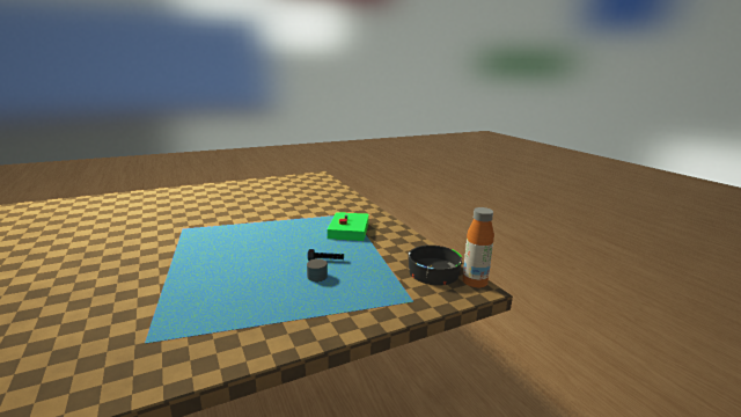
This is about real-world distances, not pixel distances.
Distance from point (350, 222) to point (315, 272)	22 centimetres
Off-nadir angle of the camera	70°
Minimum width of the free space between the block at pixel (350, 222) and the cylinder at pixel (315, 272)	14 centimetres
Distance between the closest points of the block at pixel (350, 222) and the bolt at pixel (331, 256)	8 centimetres
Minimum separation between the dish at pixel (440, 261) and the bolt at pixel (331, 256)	12 centimetres
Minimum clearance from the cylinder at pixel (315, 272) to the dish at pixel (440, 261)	14 centimetres
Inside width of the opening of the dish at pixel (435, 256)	9 centimetres
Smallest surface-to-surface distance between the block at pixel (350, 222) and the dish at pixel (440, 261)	13 centimetres
